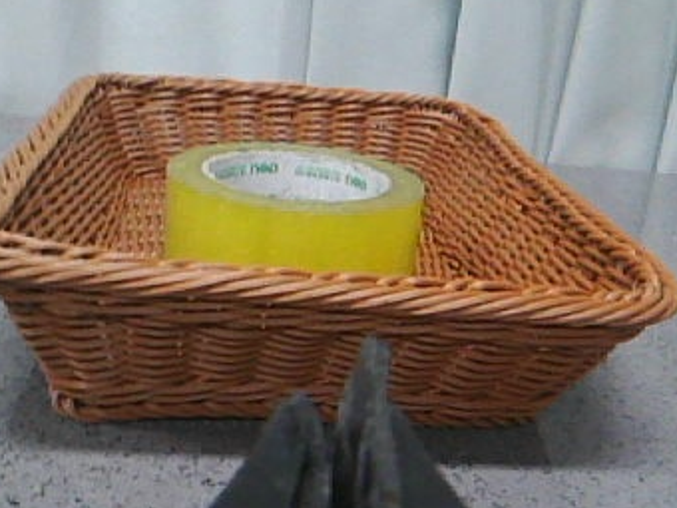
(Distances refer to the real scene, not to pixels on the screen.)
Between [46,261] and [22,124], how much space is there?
489 millimetres

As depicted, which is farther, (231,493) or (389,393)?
(389,393)

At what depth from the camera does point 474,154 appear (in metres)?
0.545

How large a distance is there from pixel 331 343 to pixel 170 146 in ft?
1.030

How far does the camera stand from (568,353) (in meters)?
0.325

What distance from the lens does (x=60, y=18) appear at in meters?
0.741

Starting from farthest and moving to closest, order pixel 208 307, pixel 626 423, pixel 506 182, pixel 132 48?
pixel 132 48 → pixel 506 182 → pixel 626 423 → pixel 208 307

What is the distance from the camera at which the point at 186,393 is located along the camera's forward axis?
0.327 m

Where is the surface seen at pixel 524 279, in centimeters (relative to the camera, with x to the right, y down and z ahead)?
(8.1, 1.1, 42.4)

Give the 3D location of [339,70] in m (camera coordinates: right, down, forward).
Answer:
(0.001, -0.145, 0.770)

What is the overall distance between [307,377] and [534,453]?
86mm

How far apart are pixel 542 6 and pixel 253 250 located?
1.568 feet

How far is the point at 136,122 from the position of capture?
589 mm

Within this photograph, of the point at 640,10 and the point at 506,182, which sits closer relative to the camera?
the point at 506,182

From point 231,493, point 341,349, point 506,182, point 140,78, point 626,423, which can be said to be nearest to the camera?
point 231,493

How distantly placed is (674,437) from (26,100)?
57.0 cm

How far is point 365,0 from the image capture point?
75.1 centimetres

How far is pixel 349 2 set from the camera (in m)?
0.750

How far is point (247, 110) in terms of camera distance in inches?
23.67

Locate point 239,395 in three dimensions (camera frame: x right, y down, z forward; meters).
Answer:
(-0.033, 0.048, 0.331)

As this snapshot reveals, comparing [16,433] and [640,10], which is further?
[640,10]

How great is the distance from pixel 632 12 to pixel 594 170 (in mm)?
129

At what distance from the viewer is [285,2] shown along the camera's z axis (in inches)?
29.44
